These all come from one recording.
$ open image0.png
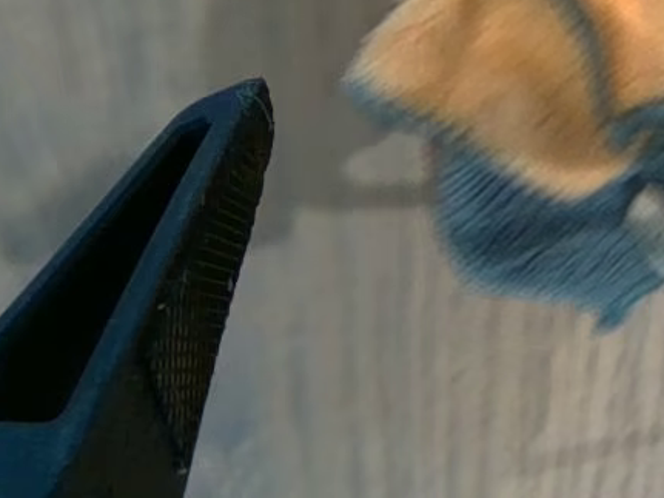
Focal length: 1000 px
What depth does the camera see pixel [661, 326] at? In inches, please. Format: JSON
{"answer_in": 10.1}

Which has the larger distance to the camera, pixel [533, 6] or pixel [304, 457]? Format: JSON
{"answer": "pixel [304, 457]"}

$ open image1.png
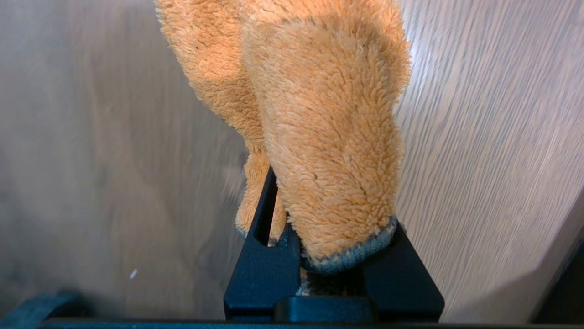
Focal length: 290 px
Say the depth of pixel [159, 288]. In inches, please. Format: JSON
{"answer_in": 17.4}

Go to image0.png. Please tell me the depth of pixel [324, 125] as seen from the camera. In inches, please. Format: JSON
{"answer_in": 9.1}

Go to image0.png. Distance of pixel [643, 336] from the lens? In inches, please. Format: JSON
{"answer_in": 10.2}

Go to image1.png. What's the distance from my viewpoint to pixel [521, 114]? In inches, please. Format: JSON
{"answer_in": 12.5}

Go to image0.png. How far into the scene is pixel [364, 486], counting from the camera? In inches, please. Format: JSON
{"answer_in": 11.5}

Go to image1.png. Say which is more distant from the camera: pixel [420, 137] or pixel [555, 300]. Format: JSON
{"answer": "pixel [555, 300]"}

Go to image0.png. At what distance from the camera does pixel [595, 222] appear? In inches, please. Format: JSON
{"answer_in": 7.7}

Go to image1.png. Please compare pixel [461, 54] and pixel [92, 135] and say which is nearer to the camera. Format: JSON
{"answer": "pixel [461, 54]"}

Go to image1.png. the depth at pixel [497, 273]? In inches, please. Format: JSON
{"answer_in": 15.7}

